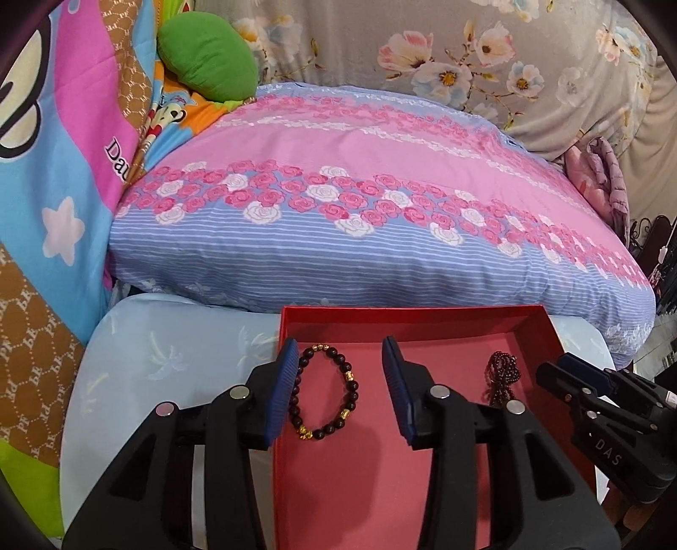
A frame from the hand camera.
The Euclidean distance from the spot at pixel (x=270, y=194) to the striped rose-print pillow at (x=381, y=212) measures 4.8 inches.
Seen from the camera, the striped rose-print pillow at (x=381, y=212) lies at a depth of 10.9 inches.
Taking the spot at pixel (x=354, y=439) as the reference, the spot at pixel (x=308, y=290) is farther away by 3.4 inches.
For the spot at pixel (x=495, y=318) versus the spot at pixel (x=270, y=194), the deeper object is the spot at pixel (x=270, y=194).
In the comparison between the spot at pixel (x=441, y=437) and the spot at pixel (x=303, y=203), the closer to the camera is the spot at pixel (x=441, y=437).
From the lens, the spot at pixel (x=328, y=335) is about 7.7 inches away.
